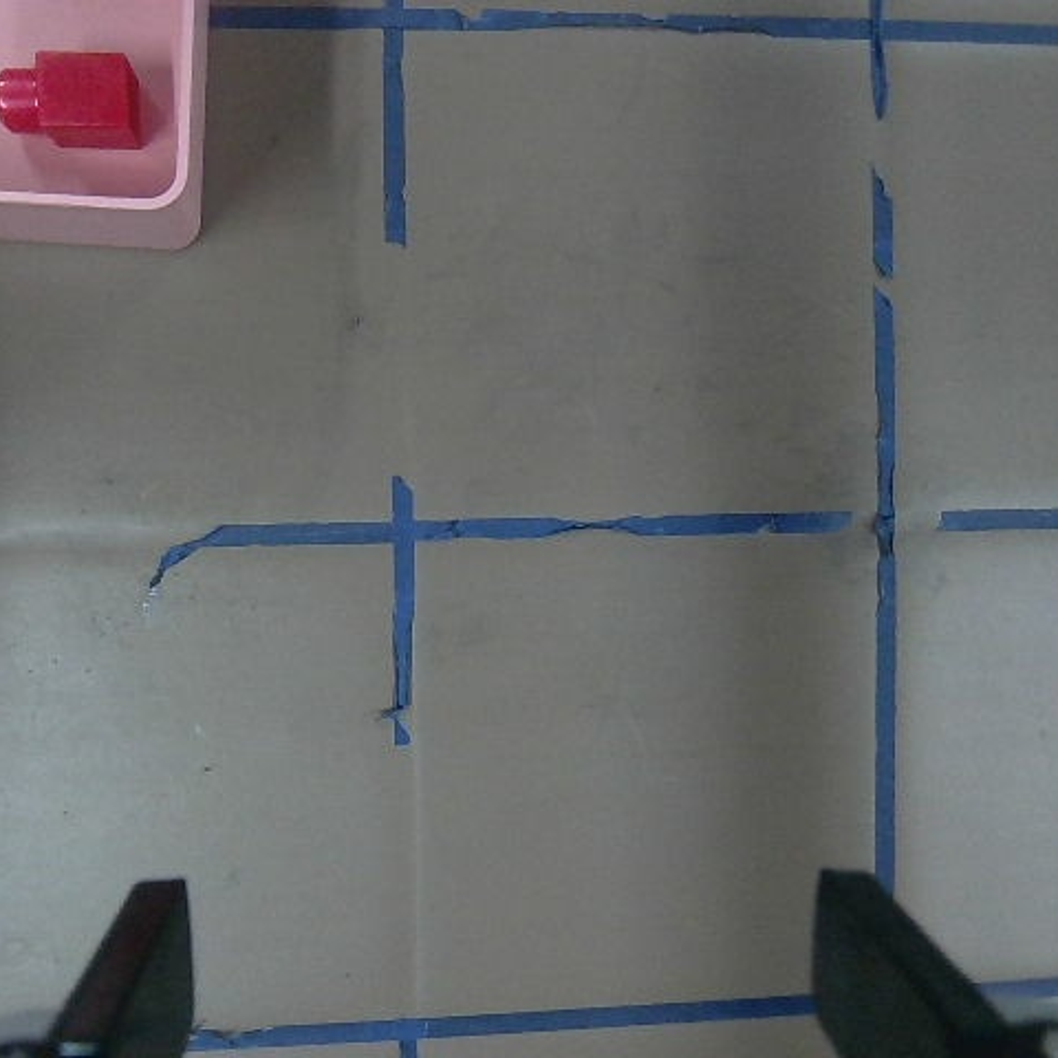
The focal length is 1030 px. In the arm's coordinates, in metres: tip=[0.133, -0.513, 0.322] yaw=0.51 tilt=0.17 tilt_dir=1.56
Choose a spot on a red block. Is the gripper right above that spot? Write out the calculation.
Red block: pixel (80, 100)
Where the gripper would land: (392, 674)
Error right in the picture ≈ -0.131 m
Error up in the picture ≈ 0.253 m
Picture right, in the arm's axes = (cos(yaw), sin(yaw)) = (cos(0.51), sin(0.51)) = (0.873, 0.488)
Picture up, in the arm's axes = (-sin(yaw), cos(yaw)) = (-0.488, 0.873)
Move = error right · picture right + error up · picture up = -0.131 · (0.873, 0.488) + 0.253 · (-0.488, 0.873) = (-0.238, 0.157) m
Target = tip + move = (0.133, -0.513) + (-0.238, 0.157) = (-0.105, -0.356) m
Distance to move = √((-0.238)² + 0.157²) = 0.285 m
Lined up (within 0.02 m)? 0.285 ≥ 0.02, so no
